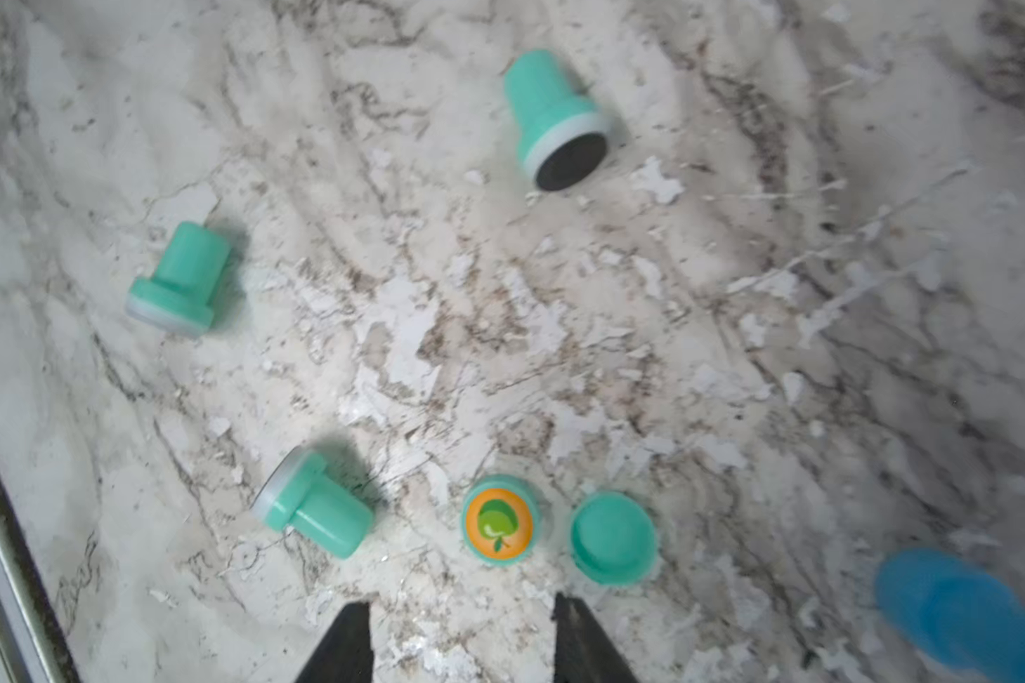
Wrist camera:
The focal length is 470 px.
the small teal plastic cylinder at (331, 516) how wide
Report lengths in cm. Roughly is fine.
roughly 2 cm
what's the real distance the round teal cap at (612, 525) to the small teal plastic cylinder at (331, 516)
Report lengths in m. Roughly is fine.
roughly 0.09 m
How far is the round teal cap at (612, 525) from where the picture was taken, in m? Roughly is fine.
roughly 0.15 m
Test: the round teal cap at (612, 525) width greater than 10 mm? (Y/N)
Y
